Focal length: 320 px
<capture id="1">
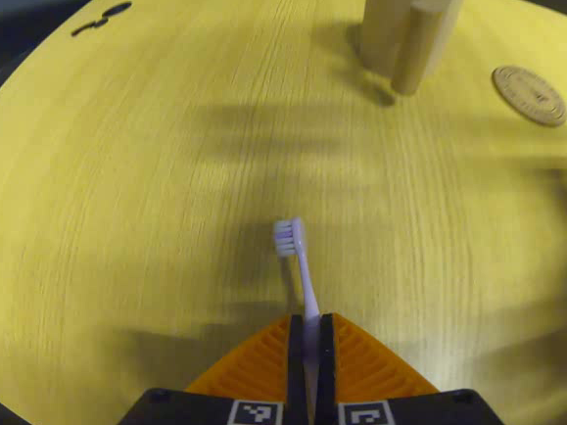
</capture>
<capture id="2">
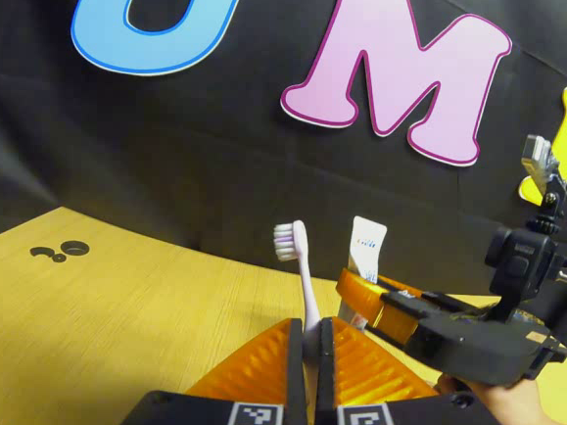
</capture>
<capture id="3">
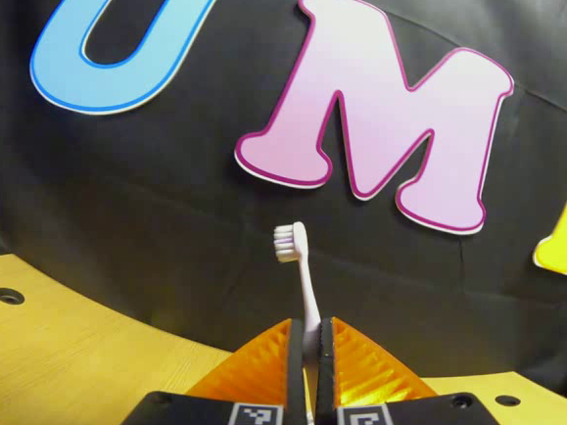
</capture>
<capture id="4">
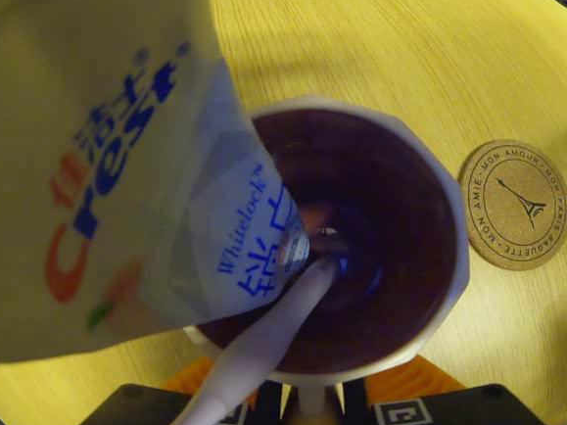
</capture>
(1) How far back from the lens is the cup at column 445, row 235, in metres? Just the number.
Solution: 0.081
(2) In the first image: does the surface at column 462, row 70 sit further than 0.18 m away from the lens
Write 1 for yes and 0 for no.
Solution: 1
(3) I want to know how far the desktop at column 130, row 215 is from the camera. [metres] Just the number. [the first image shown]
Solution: 0.203
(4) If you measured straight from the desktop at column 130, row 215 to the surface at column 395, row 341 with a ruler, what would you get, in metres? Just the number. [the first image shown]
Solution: 0.193
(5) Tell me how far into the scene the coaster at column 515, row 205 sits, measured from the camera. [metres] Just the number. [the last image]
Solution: 0.160
